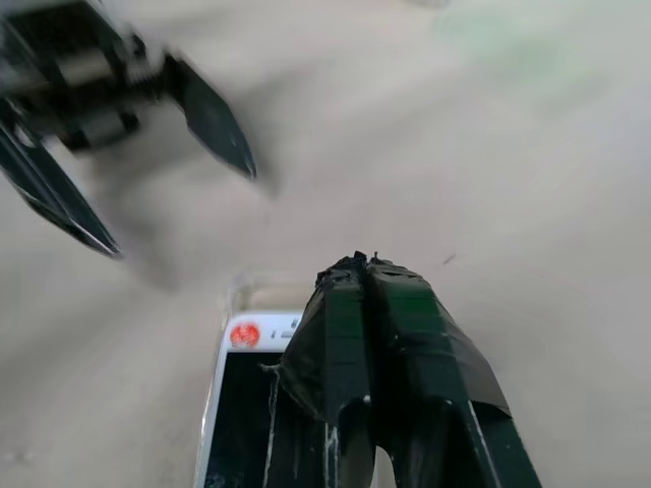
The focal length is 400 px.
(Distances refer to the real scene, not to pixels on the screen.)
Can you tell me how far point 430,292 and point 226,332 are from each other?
4.01 inches

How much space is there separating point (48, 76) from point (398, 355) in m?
0.177

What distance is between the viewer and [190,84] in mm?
190

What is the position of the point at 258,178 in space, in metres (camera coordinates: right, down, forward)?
(-0.030, -0.032, 0.196)

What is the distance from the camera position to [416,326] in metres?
0.064

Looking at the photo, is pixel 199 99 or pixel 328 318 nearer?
pixel 328 318

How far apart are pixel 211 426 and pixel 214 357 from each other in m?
0.026

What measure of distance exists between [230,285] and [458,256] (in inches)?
3.81

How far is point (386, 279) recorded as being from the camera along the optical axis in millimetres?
79

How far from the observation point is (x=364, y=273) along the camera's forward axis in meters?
0.086

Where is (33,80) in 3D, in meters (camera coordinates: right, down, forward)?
(-0.114, -0.064, 0.157)

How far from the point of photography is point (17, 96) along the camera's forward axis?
6.19 inches

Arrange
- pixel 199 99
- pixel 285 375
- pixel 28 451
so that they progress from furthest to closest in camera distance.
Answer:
pixel 199 99
pixel 28 451
pixel 285 375

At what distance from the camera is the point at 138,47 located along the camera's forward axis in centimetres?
18.3

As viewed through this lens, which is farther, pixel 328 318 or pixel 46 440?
pixel 46 440

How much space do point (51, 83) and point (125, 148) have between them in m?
0.046

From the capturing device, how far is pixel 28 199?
0.155m

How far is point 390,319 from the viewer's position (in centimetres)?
6.6

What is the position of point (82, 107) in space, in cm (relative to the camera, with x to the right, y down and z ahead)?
(-10.4, -6.0, 17.4)

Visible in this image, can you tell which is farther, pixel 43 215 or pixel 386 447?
pixel 43 215

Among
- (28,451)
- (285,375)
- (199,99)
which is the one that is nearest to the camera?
(285,375)

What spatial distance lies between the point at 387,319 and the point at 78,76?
17.1 centimetres

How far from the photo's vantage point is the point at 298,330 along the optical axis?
2.92 inches
